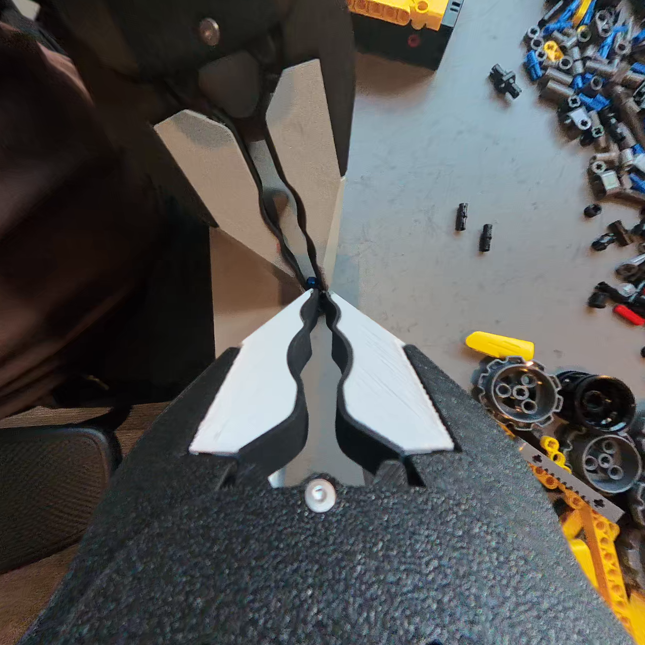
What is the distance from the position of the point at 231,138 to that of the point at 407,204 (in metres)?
0.112

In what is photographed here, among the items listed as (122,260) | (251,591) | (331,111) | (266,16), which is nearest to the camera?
(251,591)

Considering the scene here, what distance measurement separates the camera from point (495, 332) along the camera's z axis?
166 millimetres

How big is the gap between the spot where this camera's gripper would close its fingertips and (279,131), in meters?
0.078

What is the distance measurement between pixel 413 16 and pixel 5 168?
246 mm

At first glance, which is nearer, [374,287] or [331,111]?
[331,111]

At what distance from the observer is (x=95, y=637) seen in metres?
0.036

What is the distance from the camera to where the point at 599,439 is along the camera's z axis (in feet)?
0.497

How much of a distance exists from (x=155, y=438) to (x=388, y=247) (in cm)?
15.4

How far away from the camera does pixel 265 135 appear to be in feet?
0.349

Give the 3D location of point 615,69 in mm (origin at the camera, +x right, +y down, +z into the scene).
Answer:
(172, -149, 159)

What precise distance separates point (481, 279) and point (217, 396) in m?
0.164

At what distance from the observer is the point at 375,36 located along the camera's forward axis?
167mm

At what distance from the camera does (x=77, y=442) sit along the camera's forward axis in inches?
6.92

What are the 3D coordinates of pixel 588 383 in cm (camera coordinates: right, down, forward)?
(14.1, 3.2, 14.3)

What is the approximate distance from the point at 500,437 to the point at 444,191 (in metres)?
0.156

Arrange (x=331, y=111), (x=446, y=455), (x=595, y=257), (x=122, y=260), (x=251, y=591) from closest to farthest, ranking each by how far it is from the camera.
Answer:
1. (x=251, y=591)
2. (x=446, y=455)
3. (x=331, y=111)
4. (x=595, y=257)
5. (x=122, y=260)

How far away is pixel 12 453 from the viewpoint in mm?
171

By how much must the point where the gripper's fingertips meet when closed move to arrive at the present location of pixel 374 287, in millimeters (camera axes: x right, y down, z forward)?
(33, -8, 17)

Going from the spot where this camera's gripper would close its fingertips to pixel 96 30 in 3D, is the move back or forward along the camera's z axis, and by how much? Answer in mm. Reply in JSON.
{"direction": "back", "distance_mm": 73}

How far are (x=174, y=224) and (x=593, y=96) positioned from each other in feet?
1.110

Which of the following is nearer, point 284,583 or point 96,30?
point 284,583

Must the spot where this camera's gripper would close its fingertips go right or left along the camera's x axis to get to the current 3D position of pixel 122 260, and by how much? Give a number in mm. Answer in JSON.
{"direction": "left", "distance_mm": 173}

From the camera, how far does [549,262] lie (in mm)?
167

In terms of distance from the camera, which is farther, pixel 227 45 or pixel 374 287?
pixel 374 287

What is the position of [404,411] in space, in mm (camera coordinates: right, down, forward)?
(22, 24, 73)

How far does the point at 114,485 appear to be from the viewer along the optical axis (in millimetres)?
57
